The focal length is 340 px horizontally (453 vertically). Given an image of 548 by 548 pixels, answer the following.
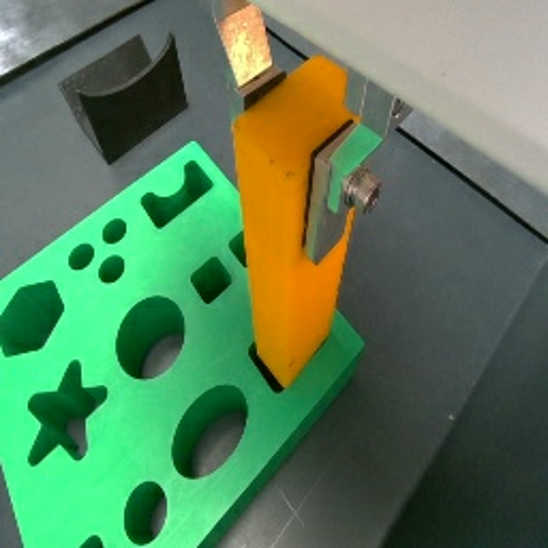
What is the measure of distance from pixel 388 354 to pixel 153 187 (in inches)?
9.69

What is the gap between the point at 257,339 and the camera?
224 millimetres

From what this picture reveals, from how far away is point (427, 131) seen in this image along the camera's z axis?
39.2cm

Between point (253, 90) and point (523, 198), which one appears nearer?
point (253, 90)

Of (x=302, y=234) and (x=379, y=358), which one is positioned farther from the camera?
(x=379, y=358)

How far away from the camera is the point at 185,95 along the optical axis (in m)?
0.44

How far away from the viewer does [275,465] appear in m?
0.24

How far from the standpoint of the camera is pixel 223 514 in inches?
8.09

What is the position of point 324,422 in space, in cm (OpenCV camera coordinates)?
(4.6, 9.0, 27.2)

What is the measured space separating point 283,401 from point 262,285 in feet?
0.28

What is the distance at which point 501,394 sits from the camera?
24.1 cm

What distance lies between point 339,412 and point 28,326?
10.77 inches

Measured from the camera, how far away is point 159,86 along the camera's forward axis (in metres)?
0.41

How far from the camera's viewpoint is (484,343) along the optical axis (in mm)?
296

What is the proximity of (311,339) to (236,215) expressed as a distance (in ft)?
0.41

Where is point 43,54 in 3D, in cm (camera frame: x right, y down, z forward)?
(-33.8, -25.1, 50.1)

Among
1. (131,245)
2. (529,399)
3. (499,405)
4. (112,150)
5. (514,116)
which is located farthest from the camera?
(112,150)

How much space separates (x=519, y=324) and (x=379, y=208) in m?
0.15

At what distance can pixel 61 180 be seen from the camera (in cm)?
39.9

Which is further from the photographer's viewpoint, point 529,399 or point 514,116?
point 529,399

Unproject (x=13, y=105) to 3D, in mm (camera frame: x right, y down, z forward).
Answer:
(-355, -179, 465)

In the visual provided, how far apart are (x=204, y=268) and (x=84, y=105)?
0.21 meters

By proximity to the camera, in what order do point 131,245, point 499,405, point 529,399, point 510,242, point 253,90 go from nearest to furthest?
point 253,90 → point 529,399 → point 499,405 → point 131,245 → point 510,242
